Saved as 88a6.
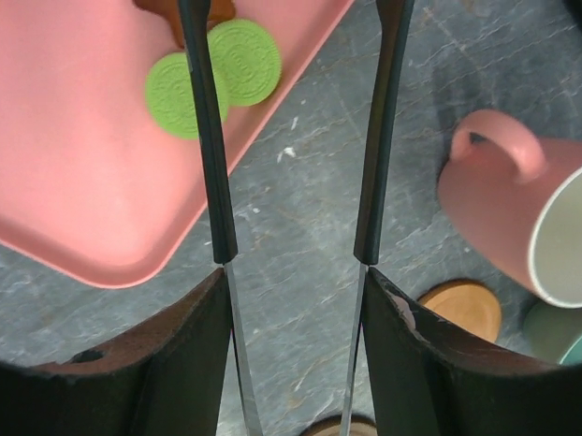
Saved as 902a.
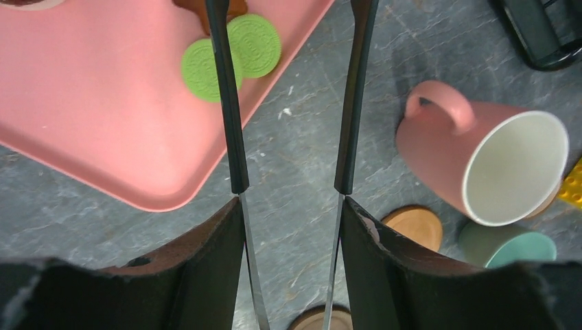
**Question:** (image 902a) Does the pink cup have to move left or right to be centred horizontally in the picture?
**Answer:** left

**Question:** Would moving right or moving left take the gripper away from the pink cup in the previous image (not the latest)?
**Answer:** left

